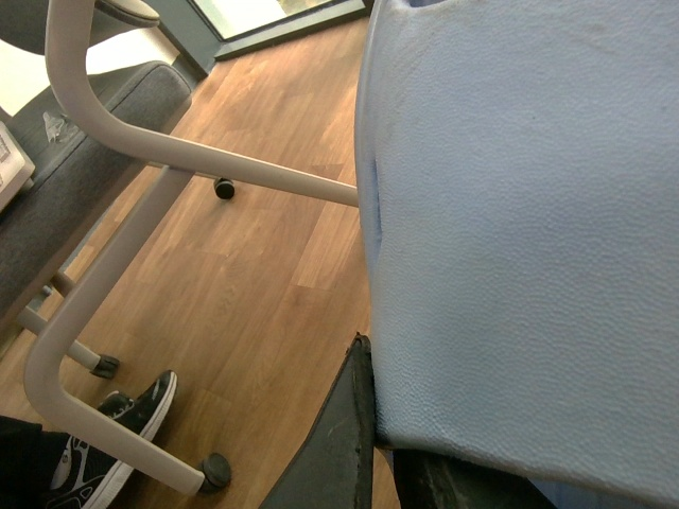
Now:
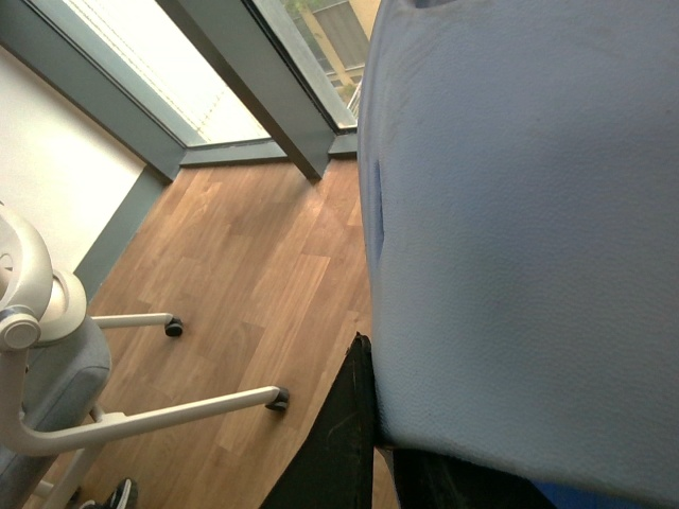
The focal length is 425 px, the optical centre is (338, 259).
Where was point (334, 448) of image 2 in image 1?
on the gripper
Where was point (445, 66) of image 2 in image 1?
moved
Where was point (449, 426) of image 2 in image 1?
on the gripper
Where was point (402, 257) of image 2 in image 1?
moved
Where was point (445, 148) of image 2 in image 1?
moved
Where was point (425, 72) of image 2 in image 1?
moved
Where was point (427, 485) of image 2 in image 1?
on the gripper
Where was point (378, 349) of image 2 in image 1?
on the gripper
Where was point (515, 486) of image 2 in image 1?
on the gripper
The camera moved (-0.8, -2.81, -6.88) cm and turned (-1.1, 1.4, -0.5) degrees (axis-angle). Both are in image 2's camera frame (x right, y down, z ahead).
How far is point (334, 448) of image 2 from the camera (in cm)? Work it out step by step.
Match in image 1: it moves with the camera, so can't triangulate
Depth ≈ 6.4 cm
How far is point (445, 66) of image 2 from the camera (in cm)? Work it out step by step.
Match in image 1: it moved, so can't triangulate
Depth ≈ 7.2 cm
